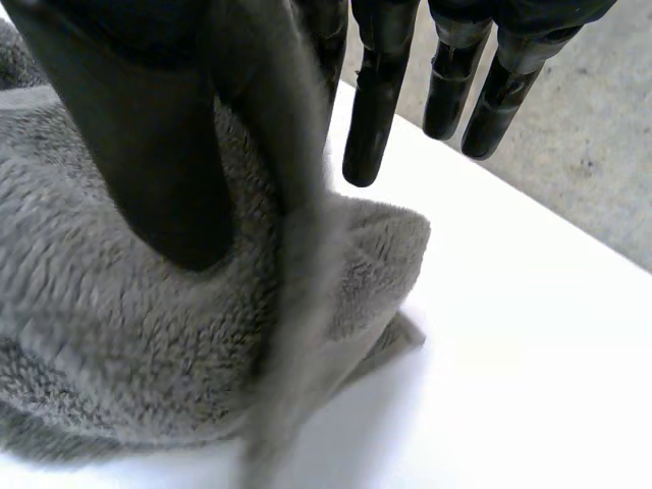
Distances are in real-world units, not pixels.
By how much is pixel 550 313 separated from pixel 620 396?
3.21 inches

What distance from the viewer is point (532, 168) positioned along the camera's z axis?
0.573 metres

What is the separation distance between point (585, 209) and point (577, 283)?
0.174 meters

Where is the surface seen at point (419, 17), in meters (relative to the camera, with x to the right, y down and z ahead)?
(0.151, -0.348, 0.620)

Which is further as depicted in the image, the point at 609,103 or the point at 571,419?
the point at 609,103

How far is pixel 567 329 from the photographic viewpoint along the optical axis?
13.90 inches

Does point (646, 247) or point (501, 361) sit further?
point (646, 247)

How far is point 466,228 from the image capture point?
0.432m

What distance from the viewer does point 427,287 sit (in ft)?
1.079

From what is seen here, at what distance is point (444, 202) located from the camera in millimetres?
463

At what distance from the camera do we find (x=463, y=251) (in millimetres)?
393

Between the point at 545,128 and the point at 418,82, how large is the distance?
0.209 metres

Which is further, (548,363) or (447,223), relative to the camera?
(447,223)

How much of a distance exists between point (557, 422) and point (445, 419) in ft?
0.293

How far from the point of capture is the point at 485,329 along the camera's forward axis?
31.4 cm

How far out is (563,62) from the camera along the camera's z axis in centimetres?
51.8

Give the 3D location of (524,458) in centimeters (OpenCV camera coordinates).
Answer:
(12.2, 13.2, 24.1)
